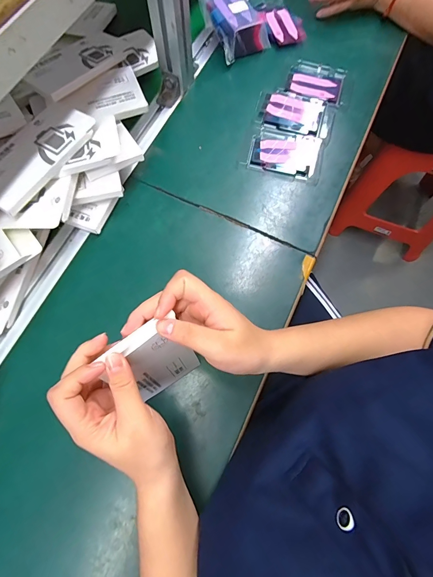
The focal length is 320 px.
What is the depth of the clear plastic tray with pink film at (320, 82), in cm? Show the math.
Endpoints: (288, 75), (342, 88)
Actual span ≈ 9.4 cm
Span in pixels = √((342 − 288)² + (88 − 75)²) = 56 px
Depth = focal length × actual span ÷ span in pixels = 320 × 9.4 ÷ 56 = 53.7 cm
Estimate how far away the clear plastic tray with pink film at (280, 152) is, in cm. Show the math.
Endpoints: (252, 142), (318, 159)
Actual span ≈ 10.7 cm
Span in pixels = √((318 − 252)² + (159 − 142)²) = 68 px
Depth = focal length × actual span ÷ span in pixels = 320 × 10.7 ÷ 68 = 50.4 cm
